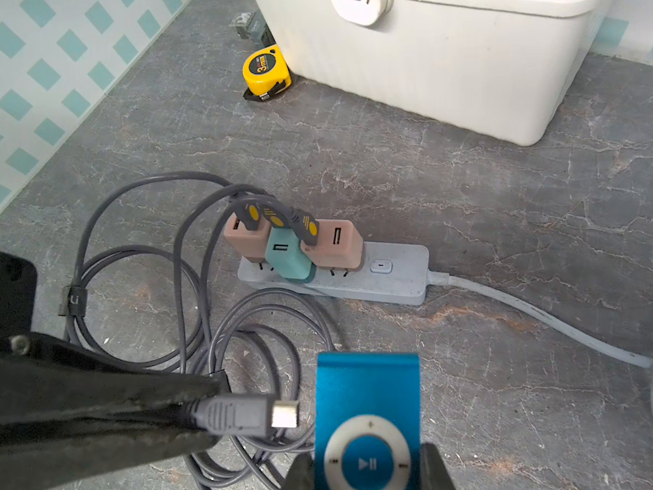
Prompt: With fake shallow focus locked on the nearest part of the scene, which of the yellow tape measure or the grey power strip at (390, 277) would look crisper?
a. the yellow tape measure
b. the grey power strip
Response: b. the grey power strip

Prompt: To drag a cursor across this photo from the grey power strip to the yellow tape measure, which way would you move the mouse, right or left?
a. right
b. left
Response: b. left

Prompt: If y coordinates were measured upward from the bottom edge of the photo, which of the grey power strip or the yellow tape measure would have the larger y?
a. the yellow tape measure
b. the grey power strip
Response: a. the yellow tape measure

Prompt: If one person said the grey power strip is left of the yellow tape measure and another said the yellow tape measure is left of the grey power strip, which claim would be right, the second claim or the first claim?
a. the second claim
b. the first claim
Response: a. the second claim

